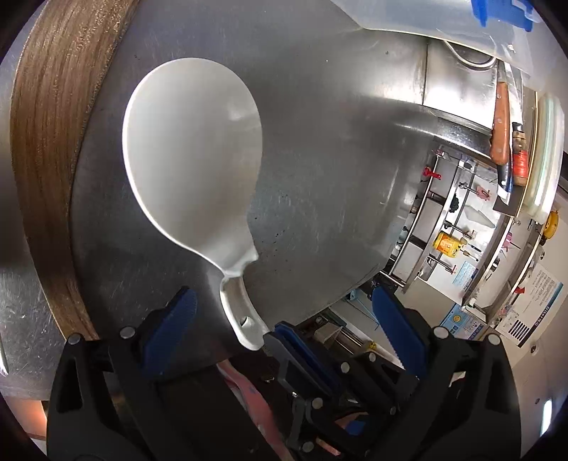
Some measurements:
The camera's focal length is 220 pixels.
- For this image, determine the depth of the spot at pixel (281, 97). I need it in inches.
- I'd estimate 4.8 inches.
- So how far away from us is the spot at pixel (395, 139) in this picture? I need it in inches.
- Looks like 10.2 inches.
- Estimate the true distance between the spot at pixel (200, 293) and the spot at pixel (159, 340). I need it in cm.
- Estimated: 8.3 centimeters.
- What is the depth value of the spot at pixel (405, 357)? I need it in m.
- Close to 0.071 meters.
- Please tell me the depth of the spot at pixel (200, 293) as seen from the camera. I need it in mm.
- Maybe 151 millimeters.
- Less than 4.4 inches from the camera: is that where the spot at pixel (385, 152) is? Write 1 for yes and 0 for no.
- 0
